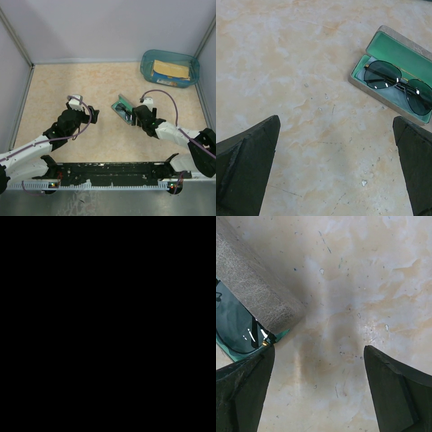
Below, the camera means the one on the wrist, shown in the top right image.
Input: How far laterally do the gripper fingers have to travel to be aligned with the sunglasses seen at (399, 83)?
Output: right: 11.2 cm
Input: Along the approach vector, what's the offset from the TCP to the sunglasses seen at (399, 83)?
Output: 16.2 cm
